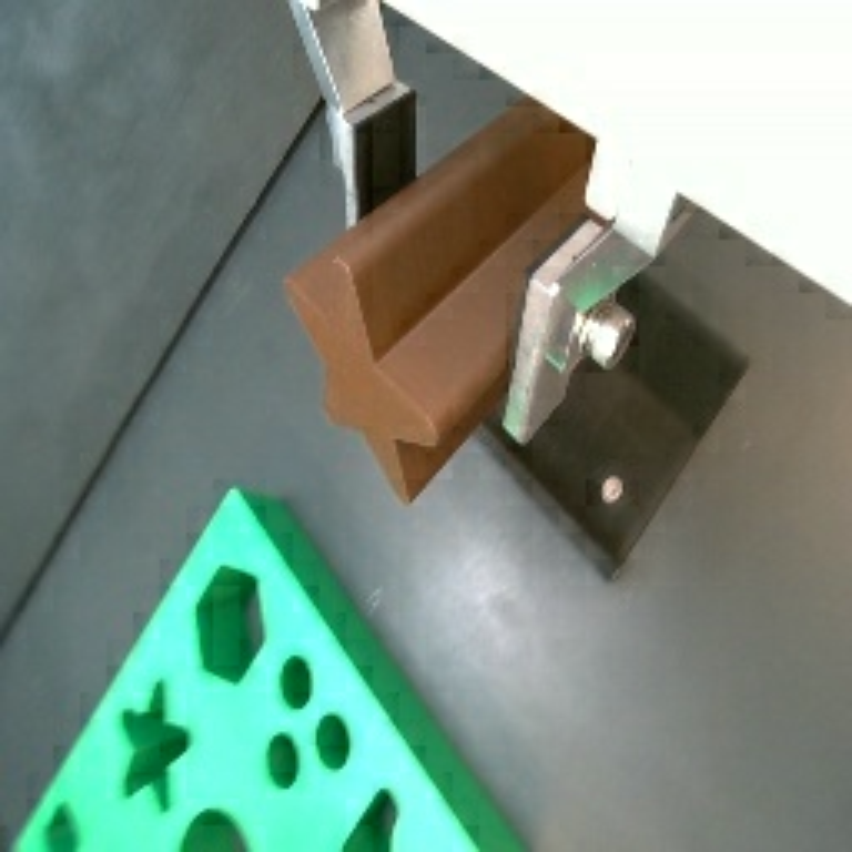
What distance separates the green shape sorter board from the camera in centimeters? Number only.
29.2
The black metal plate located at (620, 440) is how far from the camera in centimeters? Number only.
29.1
